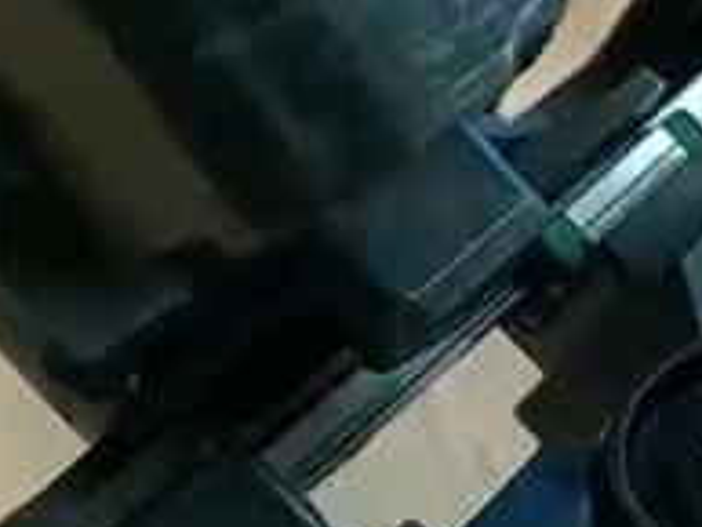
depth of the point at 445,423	0.24 metres
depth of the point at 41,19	0.10 metres
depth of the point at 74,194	0.11 metres
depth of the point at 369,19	0.09 metres
